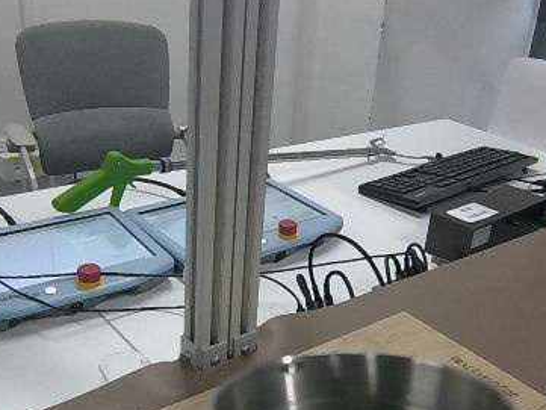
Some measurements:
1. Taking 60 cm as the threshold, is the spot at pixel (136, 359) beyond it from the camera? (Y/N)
Y
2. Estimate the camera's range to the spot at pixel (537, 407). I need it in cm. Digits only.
57.8
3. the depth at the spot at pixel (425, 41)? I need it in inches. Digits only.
100.2
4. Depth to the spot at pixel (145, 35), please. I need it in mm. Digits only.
2101
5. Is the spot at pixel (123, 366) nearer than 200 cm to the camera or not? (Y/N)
Y
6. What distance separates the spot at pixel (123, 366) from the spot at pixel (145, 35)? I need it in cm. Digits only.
149.0
